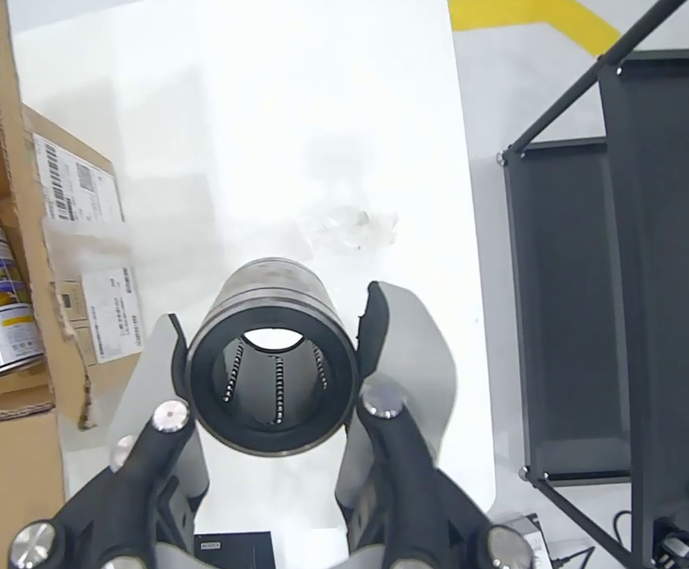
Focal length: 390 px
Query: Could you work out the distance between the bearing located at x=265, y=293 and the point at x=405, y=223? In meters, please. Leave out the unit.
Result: 0.334
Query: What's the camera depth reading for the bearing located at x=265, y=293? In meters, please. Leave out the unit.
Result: 0.104
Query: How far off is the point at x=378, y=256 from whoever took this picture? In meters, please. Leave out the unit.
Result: 0.419
